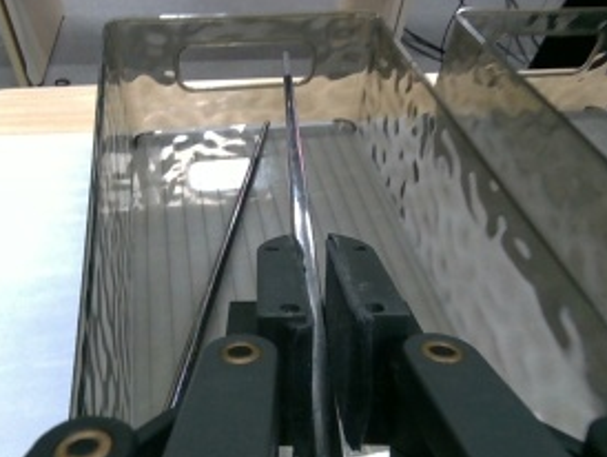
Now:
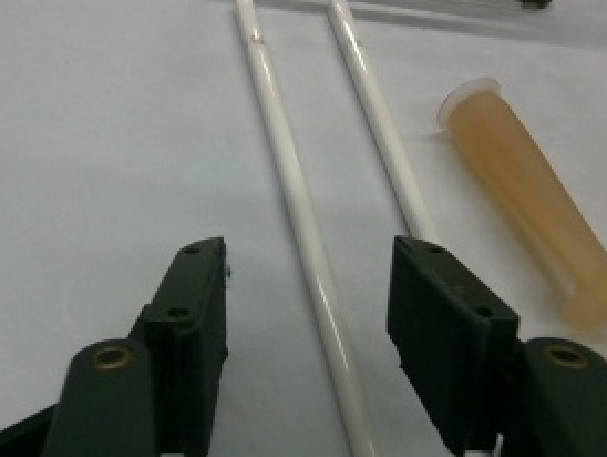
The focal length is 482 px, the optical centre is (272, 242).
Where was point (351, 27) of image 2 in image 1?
out of view
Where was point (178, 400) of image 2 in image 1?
on the gripper
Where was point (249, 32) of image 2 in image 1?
out of view
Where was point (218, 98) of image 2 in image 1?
out of view
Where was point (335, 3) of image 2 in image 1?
out of view
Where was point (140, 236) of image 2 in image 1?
out of view
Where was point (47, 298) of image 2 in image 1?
out of view
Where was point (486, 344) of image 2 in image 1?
on the gripper
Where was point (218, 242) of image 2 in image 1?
on the gripper
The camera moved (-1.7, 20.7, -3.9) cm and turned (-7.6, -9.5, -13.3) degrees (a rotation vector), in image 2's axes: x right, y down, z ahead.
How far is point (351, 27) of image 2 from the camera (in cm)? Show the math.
In image 1: out of view, so can't triangulate
Depth: about 18.9 cm
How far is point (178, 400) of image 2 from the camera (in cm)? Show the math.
In image 1: it moves with the camera, so can't triangulate
Depth: about 7.2 cm
